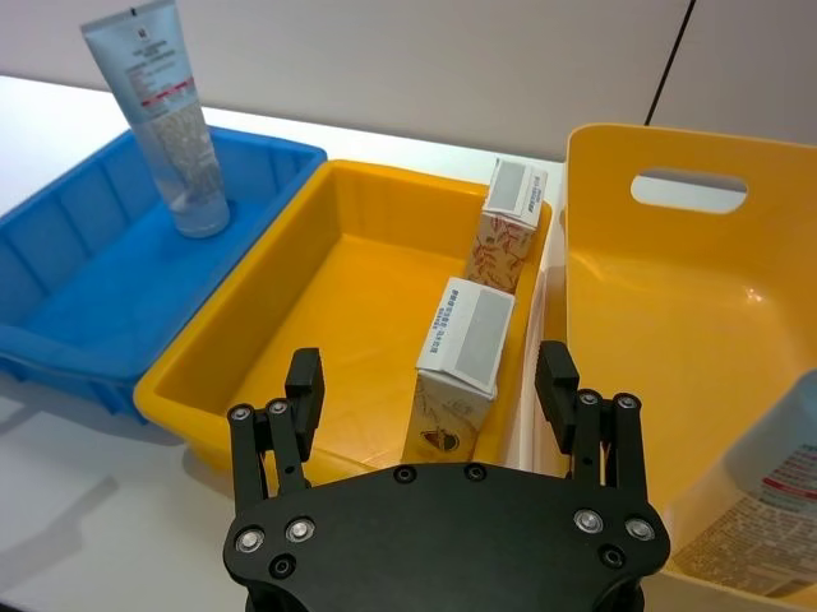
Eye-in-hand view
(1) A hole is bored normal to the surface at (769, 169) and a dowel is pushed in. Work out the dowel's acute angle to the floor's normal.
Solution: about 86 degrees
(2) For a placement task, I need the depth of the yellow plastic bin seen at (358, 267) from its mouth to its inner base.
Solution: about 7 centimetres
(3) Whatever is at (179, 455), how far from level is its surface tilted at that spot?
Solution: about 0 degrees
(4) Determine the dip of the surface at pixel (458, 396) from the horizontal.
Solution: about 86 degrees
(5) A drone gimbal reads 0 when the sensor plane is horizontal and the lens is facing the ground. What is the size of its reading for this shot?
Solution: about 43 degrees
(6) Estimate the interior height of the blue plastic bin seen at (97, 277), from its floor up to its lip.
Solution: about 7 centimetres
